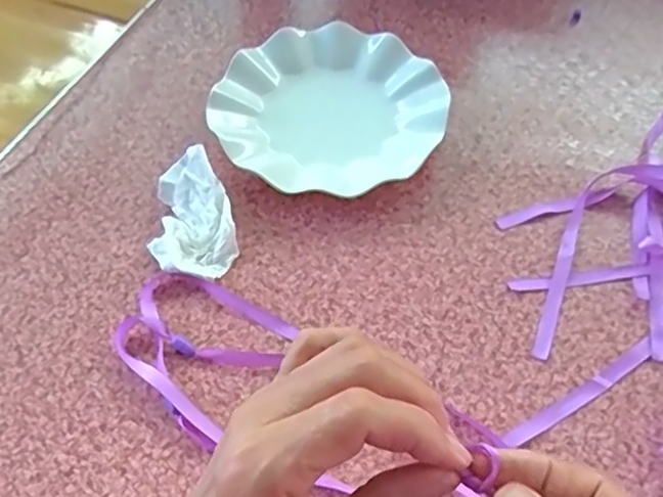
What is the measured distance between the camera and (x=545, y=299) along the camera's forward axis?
16.65 inches

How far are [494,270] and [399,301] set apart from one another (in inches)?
2.88

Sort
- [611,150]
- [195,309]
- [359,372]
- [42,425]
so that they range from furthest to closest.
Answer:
[611,150] → [195,309] → [42,425] → [359,372]

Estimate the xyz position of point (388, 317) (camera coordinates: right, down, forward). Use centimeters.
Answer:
(3.8, 4.7, 41.5)

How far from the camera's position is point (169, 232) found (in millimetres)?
437

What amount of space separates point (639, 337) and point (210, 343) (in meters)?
0.284

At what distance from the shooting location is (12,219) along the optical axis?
0.457 m

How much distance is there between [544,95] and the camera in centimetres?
53.0

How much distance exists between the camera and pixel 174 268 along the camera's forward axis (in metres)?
0.424

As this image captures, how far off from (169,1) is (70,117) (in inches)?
6.45

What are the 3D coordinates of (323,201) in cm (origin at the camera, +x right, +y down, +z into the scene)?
(-0.6, -3.5, 46.7)

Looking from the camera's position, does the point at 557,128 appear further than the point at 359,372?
Yes

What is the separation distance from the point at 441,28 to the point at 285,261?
0.288 meters

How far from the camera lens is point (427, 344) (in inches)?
15.94

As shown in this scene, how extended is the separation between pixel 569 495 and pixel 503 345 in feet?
0.605

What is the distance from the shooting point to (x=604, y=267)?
43.7 centimetres

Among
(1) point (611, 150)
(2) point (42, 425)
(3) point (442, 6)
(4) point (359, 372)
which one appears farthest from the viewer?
(3) point (442, 6)

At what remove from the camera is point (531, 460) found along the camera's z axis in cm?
22.6

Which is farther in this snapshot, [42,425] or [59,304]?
[59,304]

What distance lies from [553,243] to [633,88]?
0.626ft

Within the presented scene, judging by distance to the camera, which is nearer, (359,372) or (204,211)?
(359,372)

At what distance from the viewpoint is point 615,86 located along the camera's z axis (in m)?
0.535

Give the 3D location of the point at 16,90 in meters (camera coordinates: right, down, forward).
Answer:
(-0.362, -0.182, 0.707)
